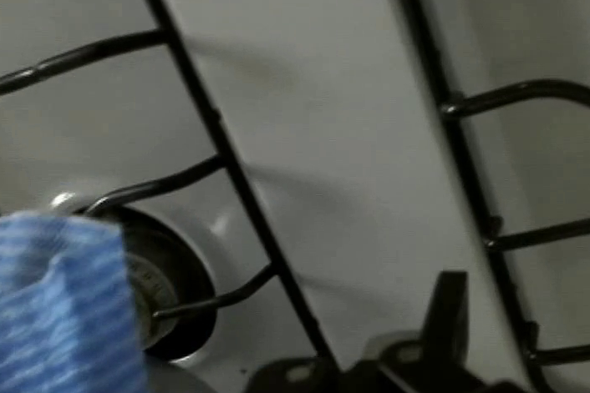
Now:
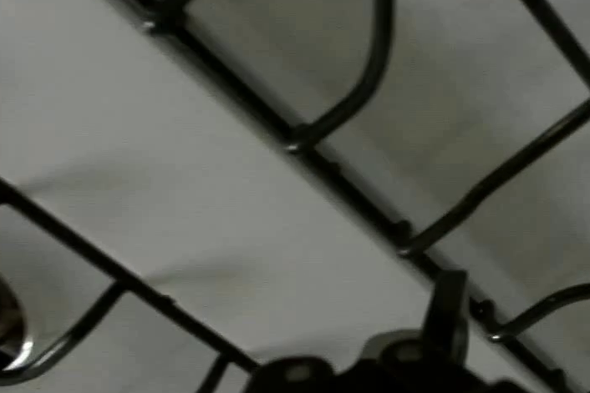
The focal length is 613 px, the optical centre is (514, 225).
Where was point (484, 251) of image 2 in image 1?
[484, 47]
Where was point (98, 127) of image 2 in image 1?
out of view
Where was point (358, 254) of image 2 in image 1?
out of view
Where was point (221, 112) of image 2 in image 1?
out of view
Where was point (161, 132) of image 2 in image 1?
out of view
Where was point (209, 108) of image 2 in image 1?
out of view
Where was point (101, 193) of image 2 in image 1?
out of view
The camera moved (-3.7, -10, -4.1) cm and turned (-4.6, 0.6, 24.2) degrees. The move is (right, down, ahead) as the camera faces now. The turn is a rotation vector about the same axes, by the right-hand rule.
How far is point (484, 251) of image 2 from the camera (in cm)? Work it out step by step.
Match in image 1: (484, 47)
Lens distortion: small
With the camera's turn undone = (484, 47) rotated by (4.6, -0.6, -24.2) degrees = (394, 24)
Parallax in y = 24 - 251 = -227 px
Pixels from centre = 24 - 225 = -201 px
Depth = (focal length · move down - pixels from centre · move ahead) / parallax = (613 · (-10) - (-201) · (-4.1)) / (-227) = (-6130 - 824.1) / (-227) = -6954.1 / (-227) = 30.6 cm
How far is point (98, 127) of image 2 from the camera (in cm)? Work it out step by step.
Match in image 1: out of view, so can't triangulate
Depth by eye ≈ 24.1 cm
